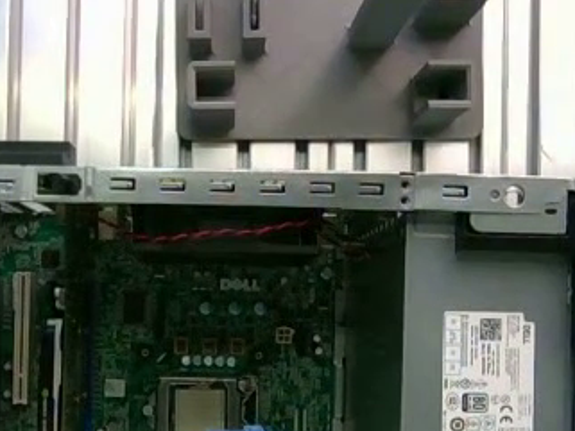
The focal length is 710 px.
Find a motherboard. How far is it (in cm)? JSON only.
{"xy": [119, 344], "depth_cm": 46.8}
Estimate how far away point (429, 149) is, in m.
0.484
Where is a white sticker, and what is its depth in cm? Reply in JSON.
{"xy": [489, 347], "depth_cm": 32.7}
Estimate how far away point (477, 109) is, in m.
0.482
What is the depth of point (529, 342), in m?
0.326
